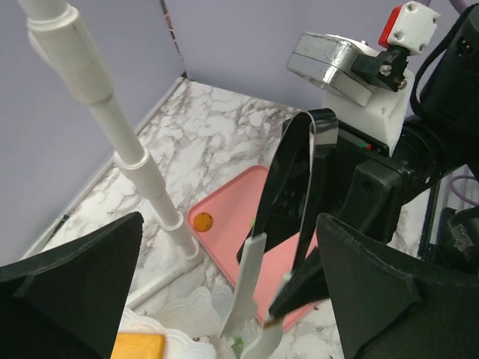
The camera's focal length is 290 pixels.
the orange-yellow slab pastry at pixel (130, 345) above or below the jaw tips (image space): below
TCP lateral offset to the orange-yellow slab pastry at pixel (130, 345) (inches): 3.9 to the left
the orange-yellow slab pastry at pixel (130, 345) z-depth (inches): 10.8
